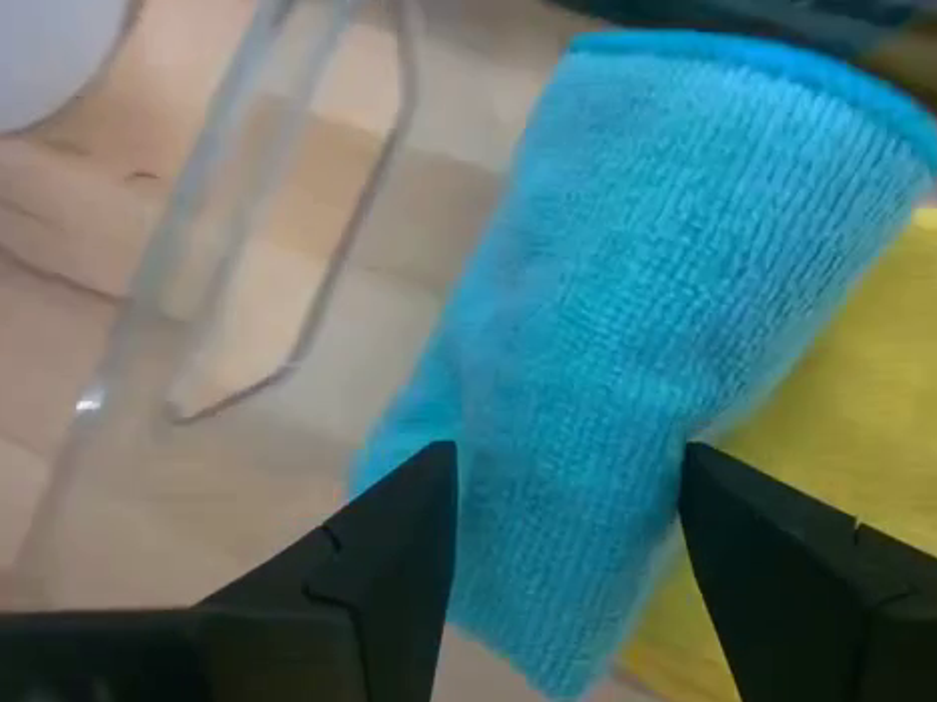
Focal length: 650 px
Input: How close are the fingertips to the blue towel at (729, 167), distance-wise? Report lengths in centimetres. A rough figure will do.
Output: ~5 cm
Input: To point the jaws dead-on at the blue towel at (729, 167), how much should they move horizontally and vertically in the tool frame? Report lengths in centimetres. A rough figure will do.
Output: right: 2 cm / up: 5 cm
